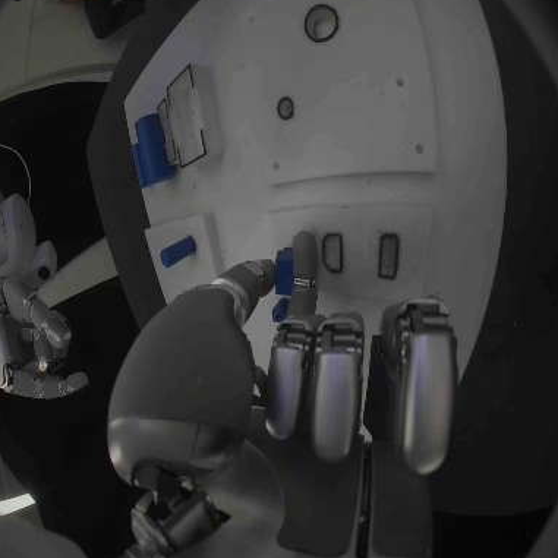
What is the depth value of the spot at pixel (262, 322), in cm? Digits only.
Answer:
21.3
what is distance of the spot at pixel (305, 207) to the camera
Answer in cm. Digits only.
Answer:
13.7
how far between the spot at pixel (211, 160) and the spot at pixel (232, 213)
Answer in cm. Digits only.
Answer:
4.5
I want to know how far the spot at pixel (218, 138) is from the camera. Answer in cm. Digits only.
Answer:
15.1
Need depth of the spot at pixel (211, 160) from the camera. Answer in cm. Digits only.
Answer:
16.7
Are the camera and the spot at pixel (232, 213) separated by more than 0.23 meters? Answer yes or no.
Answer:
no
